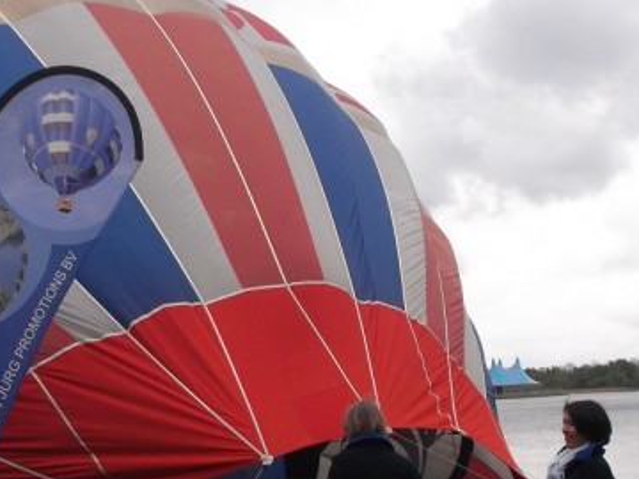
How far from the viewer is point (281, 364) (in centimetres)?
727

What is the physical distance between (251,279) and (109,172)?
8.09 ft

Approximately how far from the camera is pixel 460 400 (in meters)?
8.20

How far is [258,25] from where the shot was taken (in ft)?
34.0

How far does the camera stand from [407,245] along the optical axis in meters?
9.15

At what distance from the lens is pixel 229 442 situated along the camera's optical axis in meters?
6.67

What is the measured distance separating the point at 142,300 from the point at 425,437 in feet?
12.5

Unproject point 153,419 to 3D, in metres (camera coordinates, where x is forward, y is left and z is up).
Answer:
(6.81, 0.93, -1.01)

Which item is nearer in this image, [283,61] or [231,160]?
[231,160]

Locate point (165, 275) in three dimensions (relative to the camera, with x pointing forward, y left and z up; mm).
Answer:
(7437, 934, -222)

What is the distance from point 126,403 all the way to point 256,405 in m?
0.73

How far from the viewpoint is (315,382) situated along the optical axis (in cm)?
725

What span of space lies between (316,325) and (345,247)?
36.7 inches

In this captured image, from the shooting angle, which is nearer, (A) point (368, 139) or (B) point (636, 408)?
(A) point (368, 139)

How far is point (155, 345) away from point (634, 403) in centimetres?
6839

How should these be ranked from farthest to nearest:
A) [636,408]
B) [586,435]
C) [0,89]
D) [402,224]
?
1. [636,408]
2. [402,224]
3. [0,89]
4. [586,435]

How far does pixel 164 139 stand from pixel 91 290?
49.5 inches

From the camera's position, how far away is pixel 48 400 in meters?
6.88

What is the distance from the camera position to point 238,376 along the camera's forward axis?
279 inches

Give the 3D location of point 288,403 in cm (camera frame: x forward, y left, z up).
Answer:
(705, 18, -95)

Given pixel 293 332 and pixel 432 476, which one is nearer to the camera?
pixel 293 332

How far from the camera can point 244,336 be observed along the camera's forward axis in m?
7.33

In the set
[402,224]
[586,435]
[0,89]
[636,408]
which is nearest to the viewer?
[586,435]
